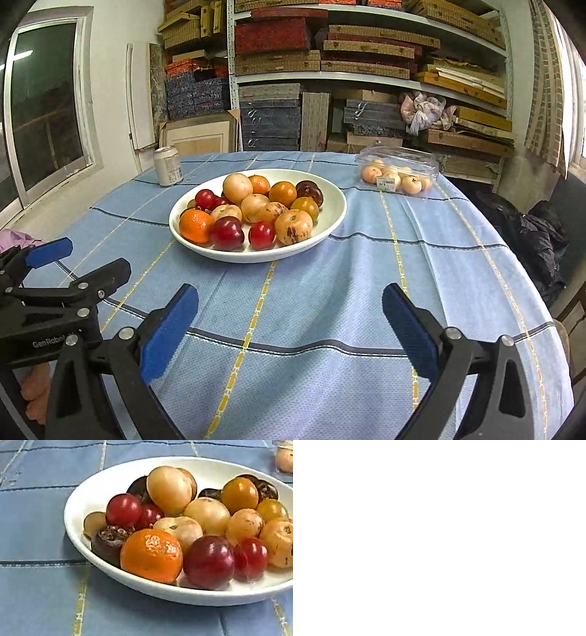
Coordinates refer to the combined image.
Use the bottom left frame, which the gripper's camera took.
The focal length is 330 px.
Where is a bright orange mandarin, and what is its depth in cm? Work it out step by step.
Position in the image: (152, 555)
Endpoints: (123, 546), (182, 562)
Apparent size = √((182 − 123)² + (562 − 546)²) = 61 px
Actual size ≈ 4.4 cm
Distance = focal length × actual size ÷ apparent size = 330 × 4.4 ÷ 61 = 23.8 cm
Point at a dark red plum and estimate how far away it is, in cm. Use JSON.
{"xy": [209, 562], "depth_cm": 22.8}
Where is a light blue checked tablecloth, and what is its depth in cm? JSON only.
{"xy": [15, 618], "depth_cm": 24.2}
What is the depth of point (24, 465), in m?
0.502
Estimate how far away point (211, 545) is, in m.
0.232
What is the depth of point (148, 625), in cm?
23.4
